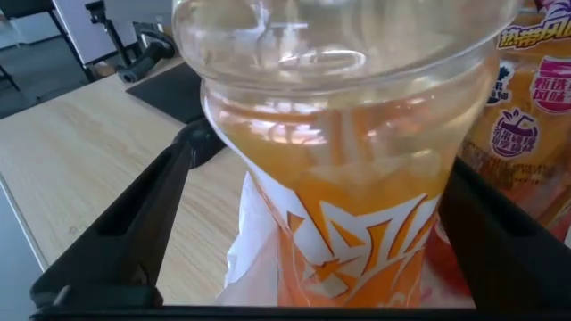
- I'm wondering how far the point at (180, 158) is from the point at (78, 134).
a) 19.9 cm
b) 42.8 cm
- b)
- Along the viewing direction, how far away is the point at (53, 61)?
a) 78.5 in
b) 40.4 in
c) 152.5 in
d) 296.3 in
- c)
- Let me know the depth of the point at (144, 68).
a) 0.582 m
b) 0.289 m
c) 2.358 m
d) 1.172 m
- a)
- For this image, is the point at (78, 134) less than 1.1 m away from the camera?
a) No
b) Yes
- b)
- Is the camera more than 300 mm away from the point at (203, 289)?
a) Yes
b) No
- b)
